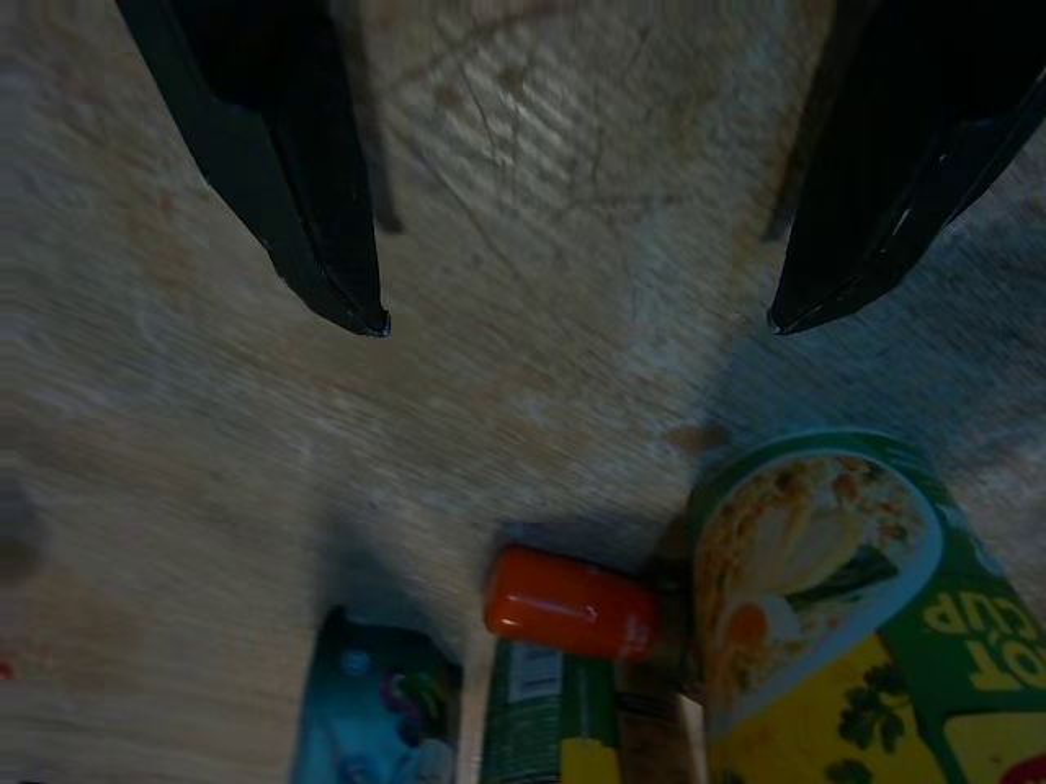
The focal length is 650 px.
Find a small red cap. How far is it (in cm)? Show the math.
Pixel: (572, 603)
Endpoints: (486, 585), (659, 628)
Size in the image = sqrt((659 - 486)^2 + (628 - 585)^2) = 178 px
Real size ≈ 5.7 cm
Depth = focal length * real size / size in the image = 650 * 5.7 / 178 = 20.8 cm
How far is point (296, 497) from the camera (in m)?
0.195
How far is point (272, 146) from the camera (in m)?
0.067
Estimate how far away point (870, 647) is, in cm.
12.9
